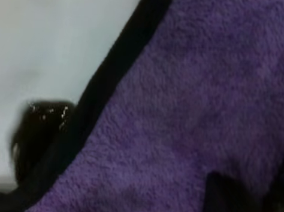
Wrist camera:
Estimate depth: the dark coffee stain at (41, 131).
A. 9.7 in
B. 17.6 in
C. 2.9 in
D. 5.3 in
D. 5.3 in
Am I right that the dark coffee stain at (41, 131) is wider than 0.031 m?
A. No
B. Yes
A. No
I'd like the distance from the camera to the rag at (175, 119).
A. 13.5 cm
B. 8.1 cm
A. 13.5 cm
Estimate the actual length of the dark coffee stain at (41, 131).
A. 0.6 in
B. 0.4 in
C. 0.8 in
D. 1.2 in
D. 1.2 in
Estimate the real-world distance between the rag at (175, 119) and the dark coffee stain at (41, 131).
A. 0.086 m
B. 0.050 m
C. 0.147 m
B. 0.050 m
